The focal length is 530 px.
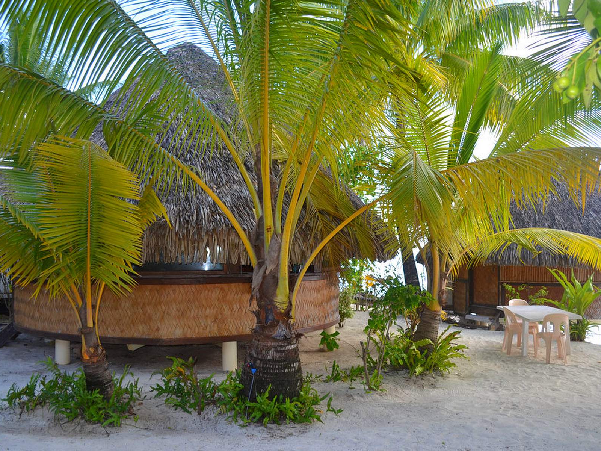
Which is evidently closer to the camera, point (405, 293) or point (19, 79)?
point (19, 79)

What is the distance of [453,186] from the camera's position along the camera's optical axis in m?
4.34

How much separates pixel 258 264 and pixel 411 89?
1.79 metres

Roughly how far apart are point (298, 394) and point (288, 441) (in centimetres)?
52

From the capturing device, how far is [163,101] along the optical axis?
4057 mm

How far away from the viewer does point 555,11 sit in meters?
4.15

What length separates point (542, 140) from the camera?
518 cm

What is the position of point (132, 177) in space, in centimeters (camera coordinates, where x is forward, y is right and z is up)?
(368, -114, 32)

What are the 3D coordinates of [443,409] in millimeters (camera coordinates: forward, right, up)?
(4682, 1267, -1625)

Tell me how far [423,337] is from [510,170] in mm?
2574

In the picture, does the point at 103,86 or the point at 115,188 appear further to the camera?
the point at 103,86

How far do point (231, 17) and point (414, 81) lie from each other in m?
1.44

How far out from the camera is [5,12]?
3.73m

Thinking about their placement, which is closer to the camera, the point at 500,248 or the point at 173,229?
the point at 173,229

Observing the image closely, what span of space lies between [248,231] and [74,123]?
2245mm

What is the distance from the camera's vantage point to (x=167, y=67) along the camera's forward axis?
4091 mm

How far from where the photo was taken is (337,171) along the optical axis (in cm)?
420

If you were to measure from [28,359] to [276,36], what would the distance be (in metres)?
5.17

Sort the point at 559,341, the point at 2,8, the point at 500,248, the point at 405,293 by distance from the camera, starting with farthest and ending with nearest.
the point at 500,248 → the point at 559,341 → the point at 405,293 → the point at 2,8

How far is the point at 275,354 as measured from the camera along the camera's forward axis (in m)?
4.21

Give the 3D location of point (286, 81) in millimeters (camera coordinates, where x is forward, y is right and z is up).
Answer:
(3721, -94, 1000)

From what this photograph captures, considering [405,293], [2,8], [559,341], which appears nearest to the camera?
[2,8]

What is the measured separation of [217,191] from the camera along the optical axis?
602cm
